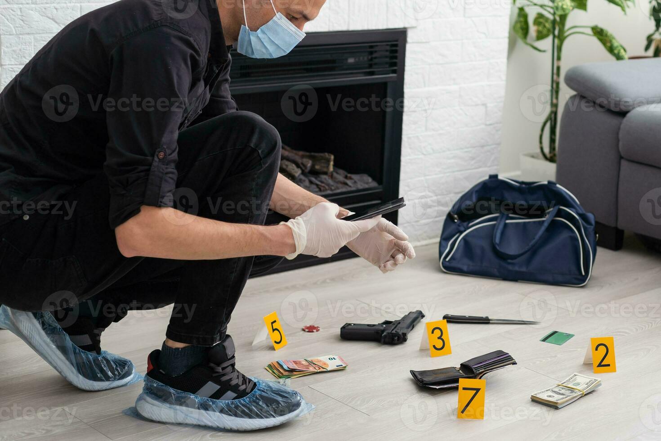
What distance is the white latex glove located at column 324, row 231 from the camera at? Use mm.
2135 mm
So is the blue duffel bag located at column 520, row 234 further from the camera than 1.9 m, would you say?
yes
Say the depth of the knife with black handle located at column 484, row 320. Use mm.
2740 mm
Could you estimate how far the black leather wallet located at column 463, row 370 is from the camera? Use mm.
2420 mm
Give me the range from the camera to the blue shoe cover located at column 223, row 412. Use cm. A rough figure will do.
218 cm
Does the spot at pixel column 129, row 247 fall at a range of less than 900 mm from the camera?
no
